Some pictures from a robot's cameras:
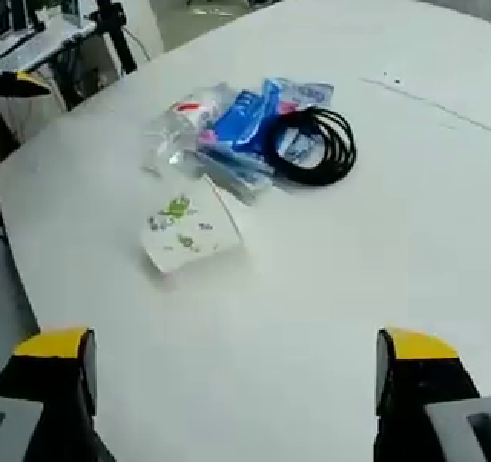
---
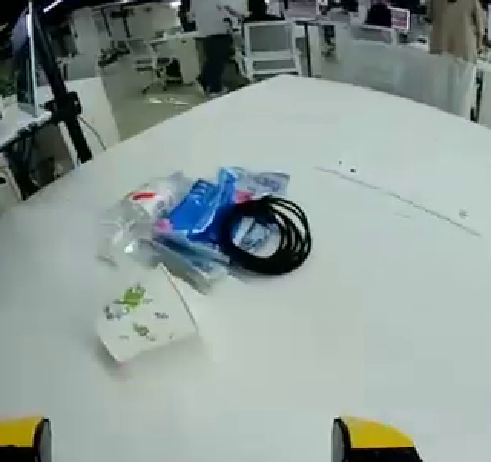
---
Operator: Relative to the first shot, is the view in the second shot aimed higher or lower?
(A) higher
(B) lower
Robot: A
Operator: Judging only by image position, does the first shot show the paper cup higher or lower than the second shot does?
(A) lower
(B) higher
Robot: B
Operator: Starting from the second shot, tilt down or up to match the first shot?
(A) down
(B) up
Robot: A
